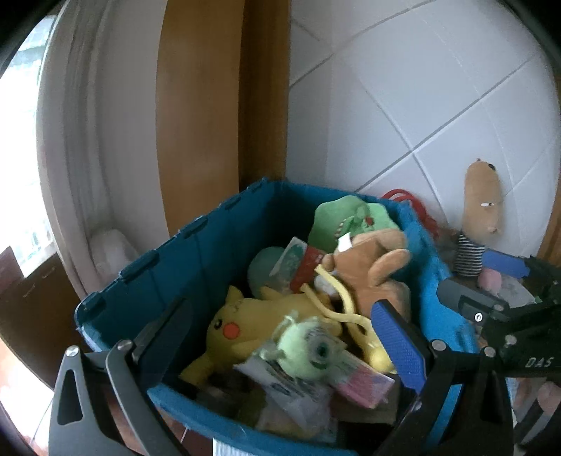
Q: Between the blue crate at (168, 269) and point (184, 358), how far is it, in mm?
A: About 147 mm apart.
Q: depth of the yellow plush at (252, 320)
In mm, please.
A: 287 mm, roughly.
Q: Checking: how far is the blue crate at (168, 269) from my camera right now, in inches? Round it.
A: The blue crate at (168, 269) sits about 10 in away.
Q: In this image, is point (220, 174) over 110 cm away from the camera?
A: no
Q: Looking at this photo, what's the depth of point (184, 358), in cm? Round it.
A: I'd say 27 cm.
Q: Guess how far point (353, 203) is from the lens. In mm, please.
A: I'd say 499 mm.
